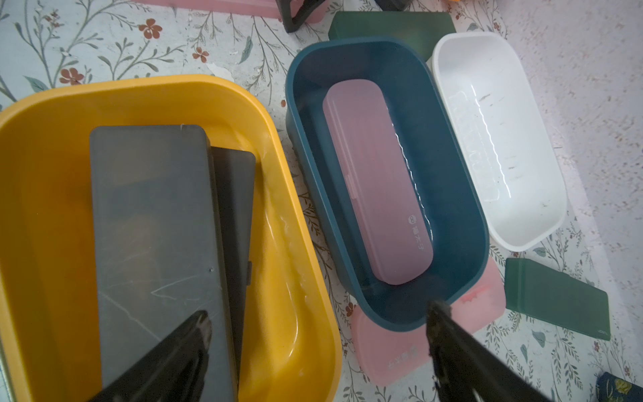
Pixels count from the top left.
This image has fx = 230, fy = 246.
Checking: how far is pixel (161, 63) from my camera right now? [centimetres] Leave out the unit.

21.4

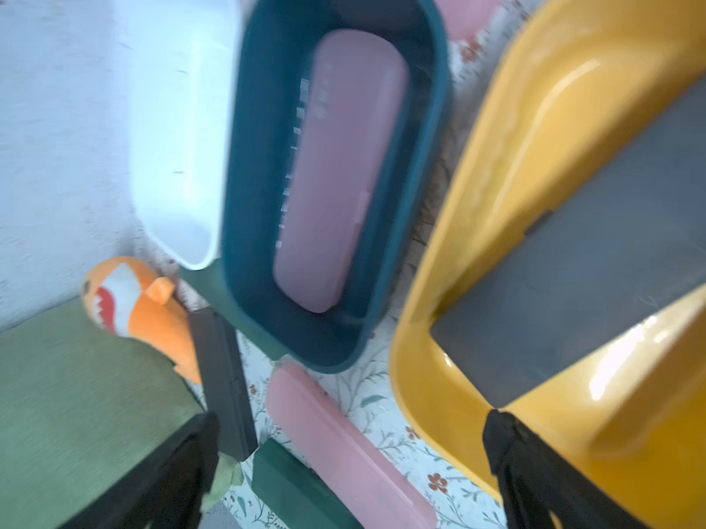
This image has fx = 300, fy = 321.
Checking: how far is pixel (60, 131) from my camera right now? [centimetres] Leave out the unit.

41.9

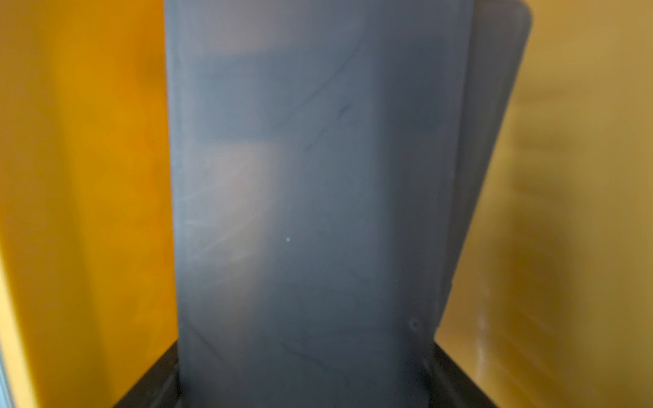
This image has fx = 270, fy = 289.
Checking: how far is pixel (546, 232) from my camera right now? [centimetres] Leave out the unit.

10.4

